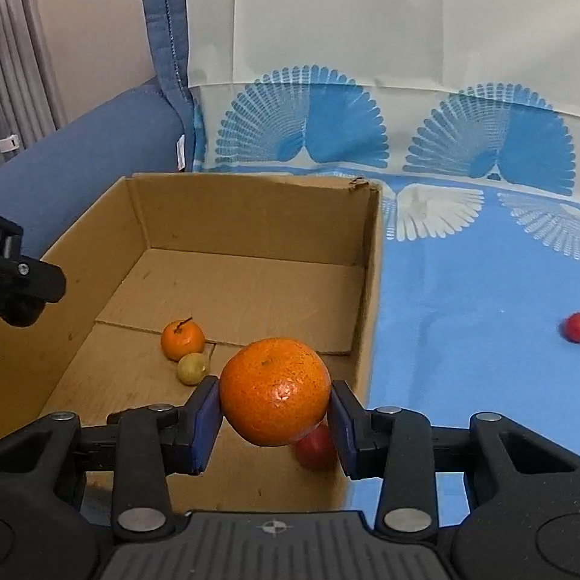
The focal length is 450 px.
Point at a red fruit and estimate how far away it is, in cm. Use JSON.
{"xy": [315, 449], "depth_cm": 30.0}
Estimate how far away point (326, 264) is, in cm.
49.7
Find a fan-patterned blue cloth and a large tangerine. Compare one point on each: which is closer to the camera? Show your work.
Fan-patterned blue cloth: at (492, 349), depth: about 41.2 cm
Large tangerine: at (274, 391), depth: about 12.3 cm
Compare the depths: 12.3 < 41.2
Closer: large tangerine
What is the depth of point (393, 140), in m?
0.63
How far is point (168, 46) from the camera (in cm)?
66.5
